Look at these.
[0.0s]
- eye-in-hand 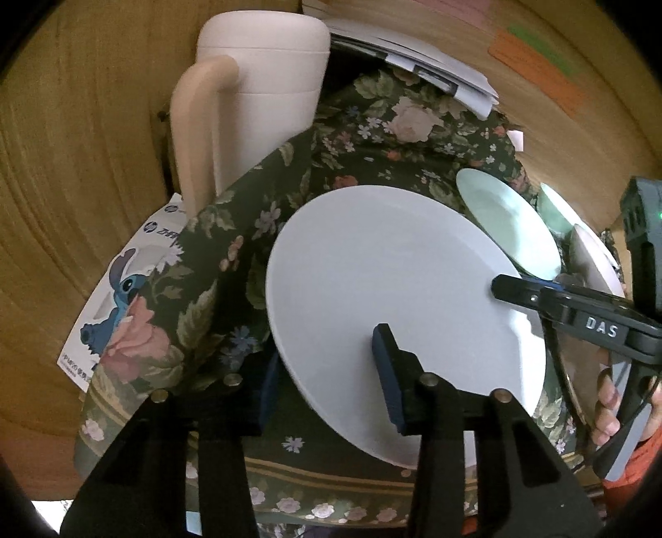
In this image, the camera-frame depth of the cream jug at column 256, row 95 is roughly 106 mm.
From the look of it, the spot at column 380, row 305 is 146 mm from the camera.
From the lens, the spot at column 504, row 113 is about 302 mm away.
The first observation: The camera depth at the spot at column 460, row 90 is 172 mm.
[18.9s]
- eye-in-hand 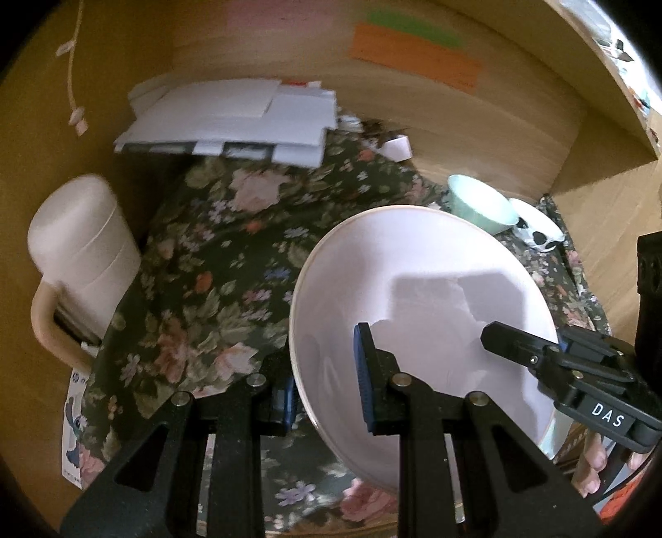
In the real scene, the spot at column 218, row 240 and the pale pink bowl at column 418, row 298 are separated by 220 mm, point to point.
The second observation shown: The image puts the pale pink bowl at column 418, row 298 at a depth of 159 mm.
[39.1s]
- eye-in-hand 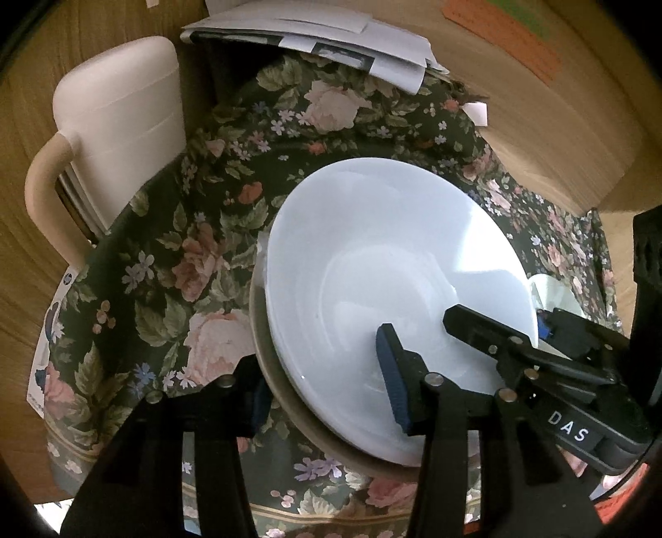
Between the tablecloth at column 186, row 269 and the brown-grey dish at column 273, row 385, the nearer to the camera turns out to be the brown-grey dish.
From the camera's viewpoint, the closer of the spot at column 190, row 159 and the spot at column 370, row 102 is the spot at column 190, row 159.
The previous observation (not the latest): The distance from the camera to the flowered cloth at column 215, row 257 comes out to 253 mm.
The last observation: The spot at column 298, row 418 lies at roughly 73 mm from the camera.
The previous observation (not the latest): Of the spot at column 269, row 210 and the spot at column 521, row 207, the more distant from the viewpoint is the spot at column 521, row 207.
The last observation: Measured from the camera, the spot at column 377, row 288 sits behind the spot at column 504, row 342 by 41 mm.
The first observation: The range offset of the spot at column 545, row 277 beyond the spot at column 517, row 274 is 41 mm.
